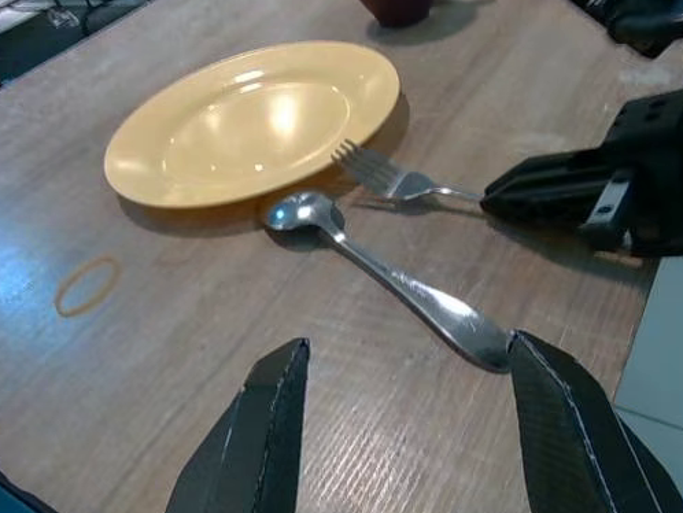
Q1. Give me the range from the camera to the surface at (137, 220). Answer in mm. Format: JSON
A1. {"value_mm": 362}

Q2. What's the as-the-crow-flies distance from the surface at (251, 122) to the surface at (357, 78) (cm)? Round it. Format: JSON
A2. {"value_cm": 8}

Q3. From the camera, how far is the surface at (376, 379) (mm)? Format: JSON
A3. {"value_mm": 230}

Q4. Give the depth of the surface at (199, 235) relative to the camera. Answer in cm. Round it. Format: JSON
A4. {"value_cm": 33}

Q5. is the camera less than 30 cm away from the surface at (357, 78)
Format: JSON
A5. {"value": false}

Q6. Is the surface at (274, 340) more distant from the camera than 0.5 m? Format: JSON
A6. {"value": false}

